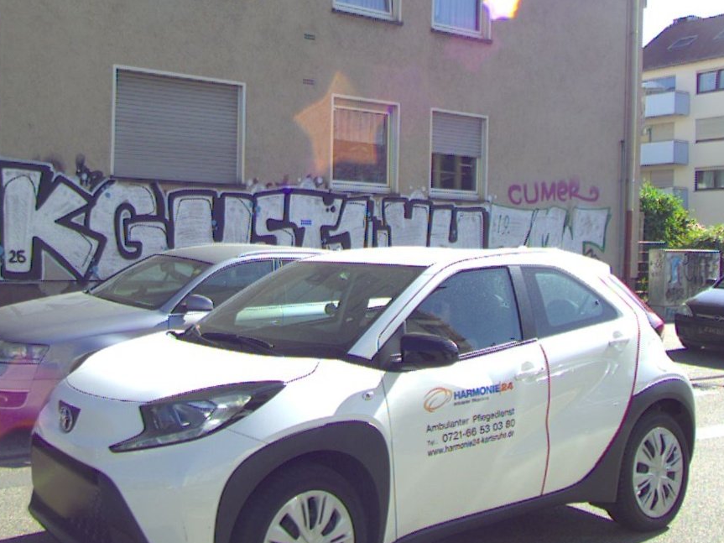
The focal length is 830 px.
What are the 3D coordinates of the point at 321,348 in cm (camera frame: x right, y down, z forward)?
(-19, 34, 381)

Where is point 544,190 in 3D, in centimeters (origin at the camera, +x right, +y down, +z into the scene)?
(335, -149, 1639)

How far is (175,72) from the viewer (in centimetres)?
1138

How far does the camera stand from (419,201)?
46.8ft

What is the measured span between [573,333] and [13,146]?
7.80 meters

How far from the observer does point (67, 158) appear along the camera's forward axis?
33.8 feet

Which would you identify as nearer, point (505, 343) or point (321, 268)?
point (505, 343)

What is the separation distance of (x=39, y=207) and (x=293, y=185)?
3.98m

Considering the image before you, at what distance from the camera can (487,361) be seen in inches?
162

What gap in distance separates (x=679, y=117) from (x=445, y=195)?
42623 millimetres

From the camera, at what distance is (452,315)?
4066 millimetres

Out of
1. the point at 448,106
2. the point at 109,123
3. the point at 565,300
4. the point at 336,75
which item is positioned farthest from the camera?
the point at 448,106

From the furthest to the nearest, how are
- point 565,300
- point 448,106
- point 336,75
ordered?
point 448,106, point 336,75, point 565,300

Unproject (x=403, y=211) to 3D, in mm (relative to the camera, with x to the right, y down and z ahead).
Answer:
(643, -967, 14207)

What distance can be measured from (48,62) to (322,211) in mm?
4797

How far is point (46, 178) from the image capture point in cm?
1015

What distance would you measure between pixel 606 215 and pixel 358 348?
1481 centimetres

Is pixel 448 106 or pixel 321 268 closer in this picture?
pixel 321 268

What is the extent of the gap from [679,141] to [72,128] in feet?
158

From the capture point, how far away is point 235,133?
12.0 m

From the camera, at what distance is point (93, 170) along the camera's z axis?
10.5m

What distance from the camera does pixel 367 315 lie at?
218 inches

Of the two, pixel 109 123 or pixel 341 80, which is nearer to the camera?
pixel 109 123
